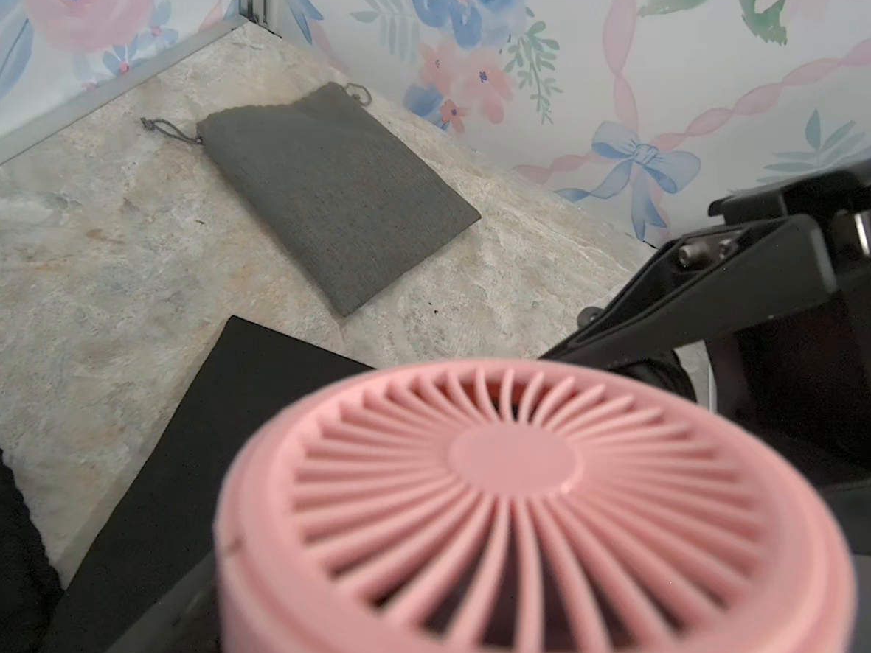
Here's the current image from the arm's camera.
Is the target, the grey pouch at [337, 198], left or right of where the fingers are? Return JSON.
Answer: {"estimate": "left"}
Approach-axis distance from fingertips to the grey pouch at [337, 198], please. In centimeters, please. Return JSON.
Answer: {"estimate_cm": 42.4}
